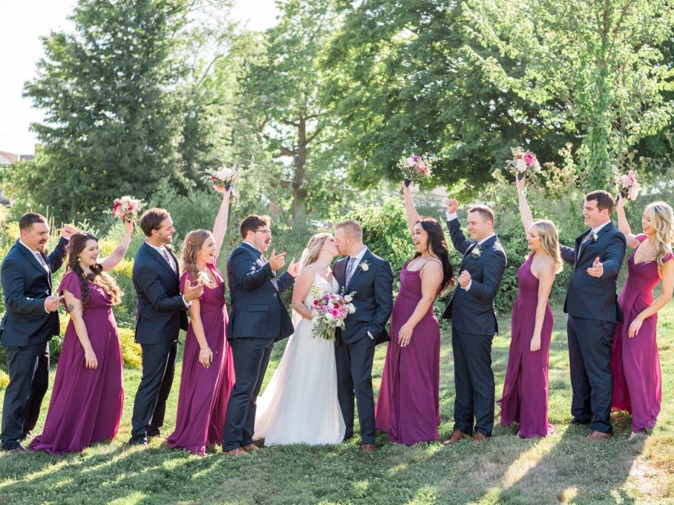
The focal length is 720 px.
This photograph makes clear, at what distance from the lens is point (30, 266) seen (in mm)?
6864

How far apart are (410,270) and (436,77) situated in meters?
17.8

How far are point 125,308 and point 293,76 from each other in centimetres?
2346

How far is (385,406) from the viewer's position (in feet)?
24.1

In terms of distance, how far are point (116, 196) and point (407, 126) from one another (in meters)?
9.78

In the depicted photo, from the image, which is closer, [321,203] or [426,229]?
[426,229]

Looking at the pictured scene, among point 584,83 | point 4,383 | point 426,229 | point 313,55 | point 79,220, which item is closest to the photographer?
point 426,229

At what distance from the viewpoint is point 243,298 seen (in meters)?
6.56

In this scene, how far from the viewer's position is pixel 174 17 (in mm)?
26886

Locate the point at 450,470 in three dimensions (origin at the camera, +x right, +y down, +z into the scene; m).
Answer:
(0.95, 1.82, 6.00)

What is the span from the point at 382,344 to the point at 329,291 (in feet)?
18.7

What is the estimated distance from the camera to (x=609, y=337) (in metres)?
6.66

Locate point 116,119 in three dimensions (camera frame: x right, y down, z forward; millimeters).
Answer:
(-7259, -4393, 23694)

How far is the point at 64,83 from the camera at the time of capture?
23.6 m

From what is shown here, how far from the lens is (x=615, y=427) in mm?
6870

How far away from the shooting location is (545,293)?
6.64m

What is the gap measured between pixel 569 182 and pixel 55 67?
17.7 m

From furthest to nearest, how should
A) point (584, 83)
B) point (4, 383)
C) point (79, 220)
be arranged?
point (79, 220)
point (584, 83)
point (4, 383)

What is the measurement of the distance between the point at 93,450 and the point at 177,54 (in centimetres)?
2187

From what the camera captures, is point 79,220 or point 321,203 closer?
point 79,220

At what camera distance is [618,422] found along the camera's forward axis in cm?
702

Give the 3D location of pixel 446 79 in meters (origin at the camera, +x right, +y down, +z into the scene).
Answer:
(3.57, -5.64, 23.39)

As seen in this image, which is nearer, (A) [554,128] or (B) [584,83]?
(B) [584,83]
